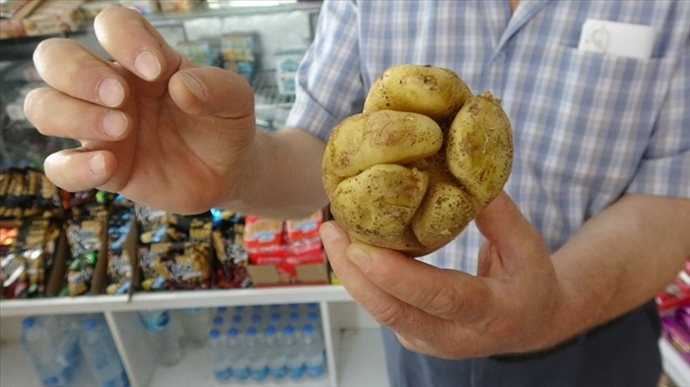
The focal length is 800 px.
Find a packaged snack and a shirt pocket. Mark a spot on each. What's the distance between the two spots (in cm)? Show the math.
Packaged snack: at (121, 248), depth ≈ 121.4 cm
Shirt pocket: at (588, 119), depth ≈ 81.6 cm
Gap across the image ≈ 60.6 cm
Depth gap = 121.4 - 81.6 = 39.8 cm
Total distance = √(gap across the image² + depth gap²) = √(60.6² + 39.8²) = 72.5 cm
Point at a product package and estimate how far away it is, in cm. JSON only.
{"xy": [86, 242], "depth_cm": 123.8}
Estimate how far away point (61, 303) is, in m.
1.22
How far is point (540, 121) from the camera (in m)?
0.82
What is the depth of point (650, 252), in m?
0.81
